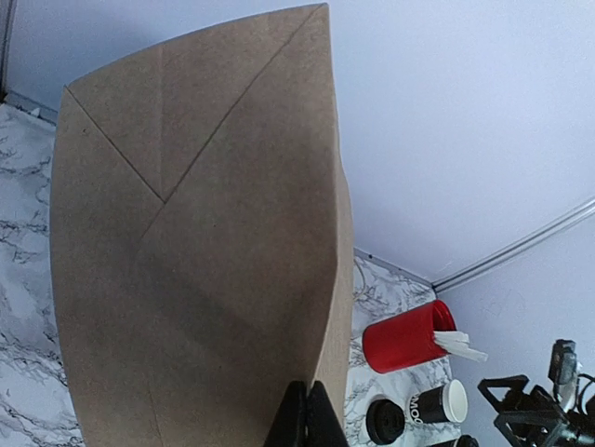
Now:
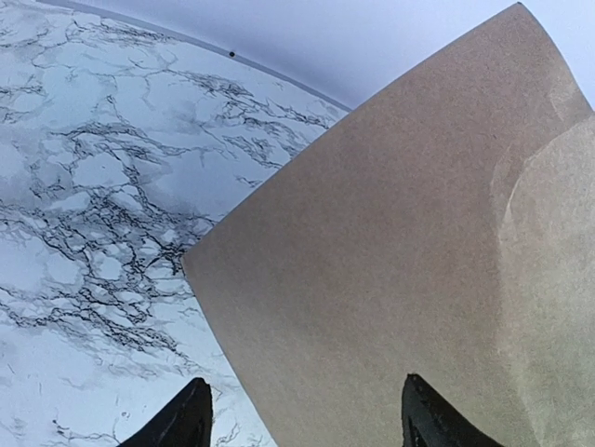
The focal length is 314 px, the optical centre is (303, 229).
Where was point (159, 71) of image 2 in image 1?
hidden
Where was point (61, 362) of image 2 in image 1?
out of view
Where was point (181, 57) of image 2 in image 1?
hidden
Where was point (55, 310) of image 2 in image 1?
[73, 438]
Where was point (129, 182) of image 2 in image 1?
hidden
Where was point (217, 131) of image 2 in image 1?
hidden
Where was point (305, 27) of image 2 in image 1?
hidden
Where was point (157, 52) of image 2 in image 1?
hidden
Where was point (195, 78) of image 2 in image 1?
hidden
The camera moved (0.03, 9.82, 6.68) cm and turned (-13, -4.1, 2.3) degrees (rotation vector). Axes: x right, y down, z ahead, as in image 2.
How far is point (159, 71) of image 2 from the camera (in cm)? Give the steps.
Match in image 1: hidden, so can't triangulate
Estimated depth ~ 34.1 cm
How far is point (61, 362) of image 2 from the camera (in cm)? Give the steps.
Match in image 1: out of view, so can't triangulate
Estimated depth ~ 18.9 cm
